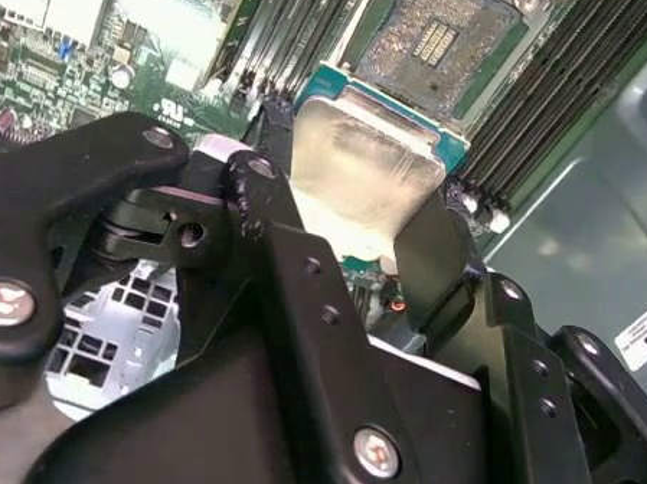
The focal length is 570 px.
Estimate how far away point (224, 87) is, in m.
0.266
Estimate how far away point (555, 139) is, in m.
0.278
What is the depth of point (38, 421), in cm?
6.1
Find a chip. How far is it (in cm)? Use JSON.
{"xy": [445, 23], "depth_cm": 24.8}
